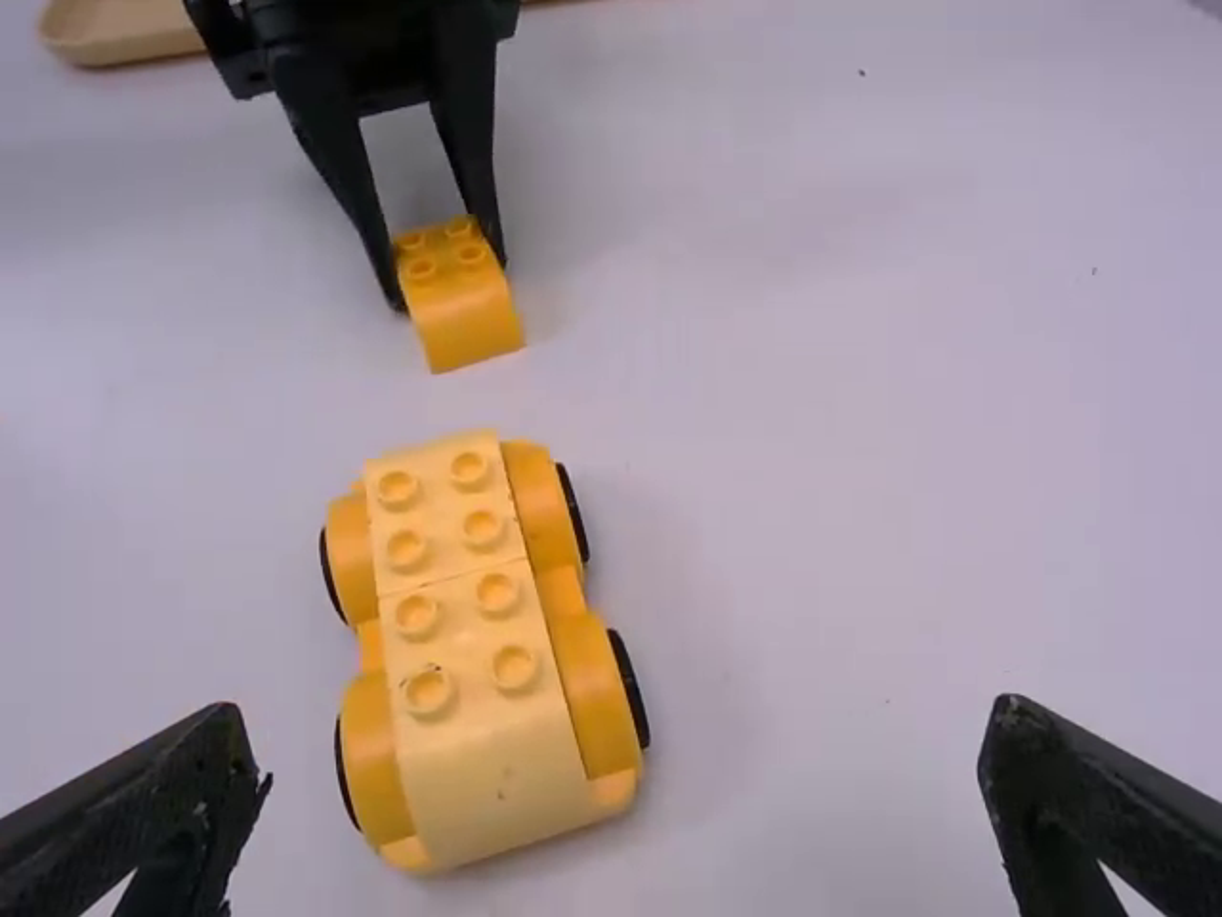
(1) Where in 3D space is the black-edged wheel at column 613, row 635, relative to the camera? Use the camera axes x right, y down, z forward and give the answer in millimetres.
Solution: (0, 36, 161)
